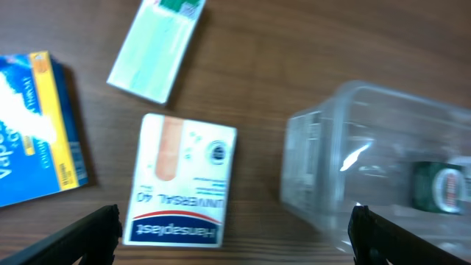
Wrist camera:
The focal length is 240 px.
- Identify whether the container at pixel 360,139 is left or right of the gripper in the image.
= right
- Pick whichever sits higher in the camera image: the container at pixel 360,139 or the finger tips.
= the container at pixel 360,139
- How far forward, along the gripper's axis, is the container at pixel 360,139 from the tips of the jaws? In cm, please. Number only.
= 19.8
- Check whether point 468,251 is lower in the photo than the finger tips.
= yes
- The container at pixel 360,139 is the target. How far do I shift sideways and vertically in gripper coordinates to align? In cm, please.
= right: 15.9, down: 6.8
